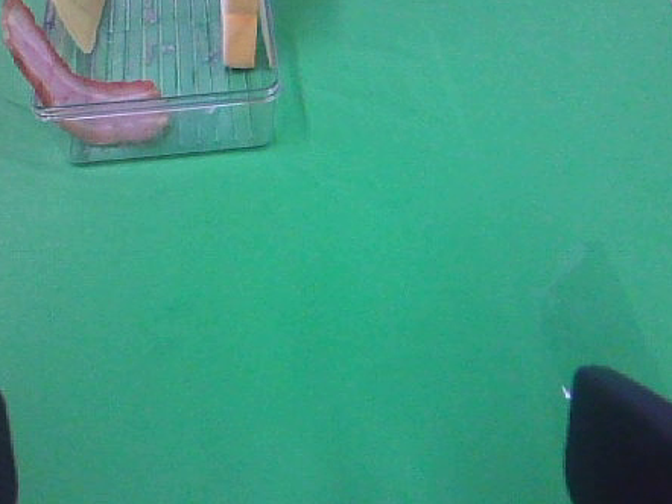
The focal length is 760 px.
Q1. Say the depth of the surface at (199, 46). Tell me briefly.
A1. About 48.6 cm from the camera.

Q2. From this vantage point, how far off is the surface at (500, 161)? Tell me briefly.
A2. I'd estimate 43.9 cm.

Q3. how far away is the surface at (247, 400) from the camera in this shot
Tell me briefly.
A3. It's about 35.2 cm away.

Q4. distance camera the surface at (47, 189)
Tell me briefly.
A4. The camera is 41.7 cm from the surface at (47, 189).

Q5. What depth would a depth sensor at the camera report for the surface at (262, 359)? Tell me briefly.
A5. Depth: 36.4 cm.

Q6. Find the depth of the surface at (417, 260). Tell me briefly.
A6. Approximately 39.9 cm.

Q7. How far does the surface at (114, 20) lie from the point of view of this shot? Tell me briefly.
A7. I'd say 49.8 cm.

